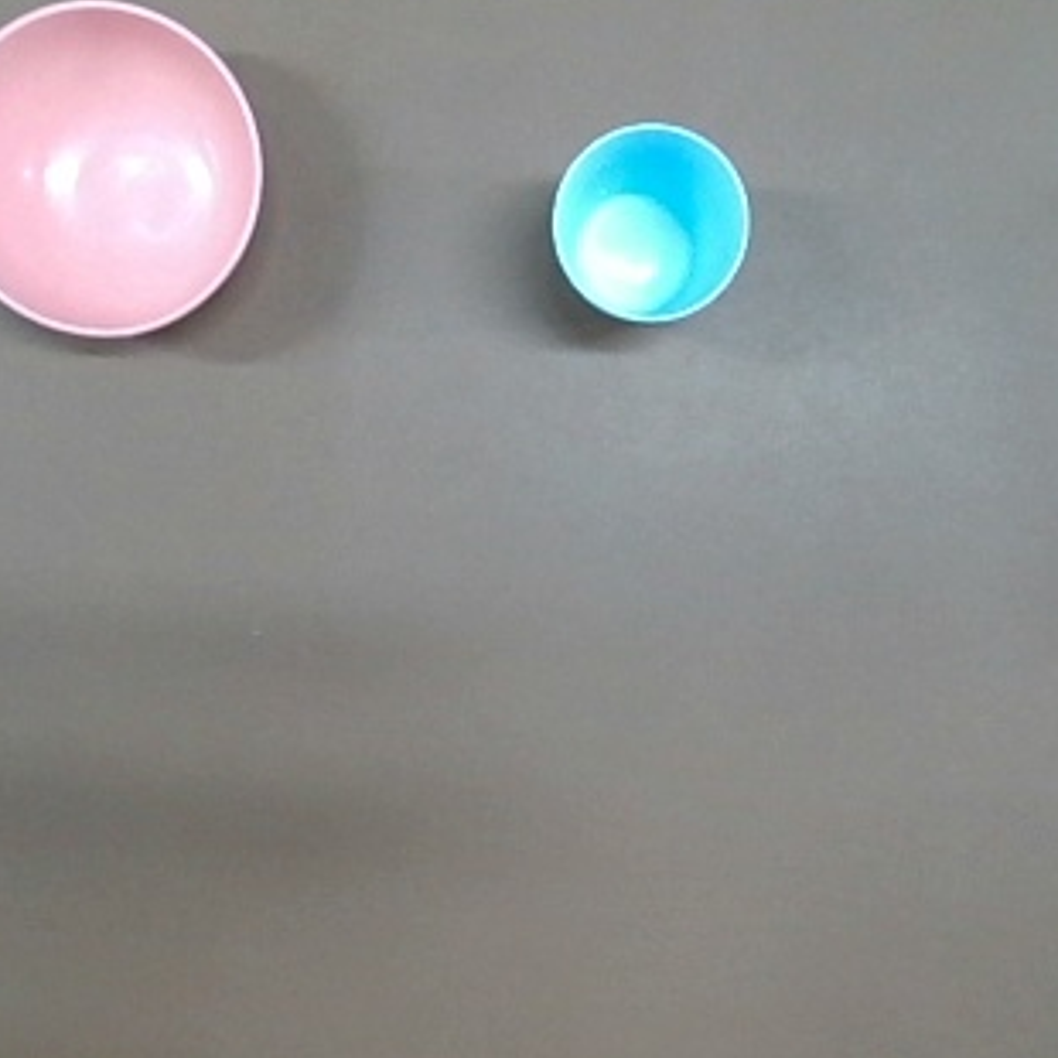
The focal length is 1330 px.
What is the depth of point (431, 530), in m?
0.611
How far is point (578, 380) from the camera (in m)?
0.604
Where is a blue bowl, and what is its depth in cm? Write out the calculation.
Pixel: (646, 209)
Edges: (651, 124), (651, 322)
Apparent size = 322 − 124 = 198 px
Actual size ≈ 8.4 cm
Distance = focal length × actual size ÷ apparent size = 1330 × 8.4 ÷ 198 = 56.4 cm
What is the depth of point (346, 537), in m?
0.611
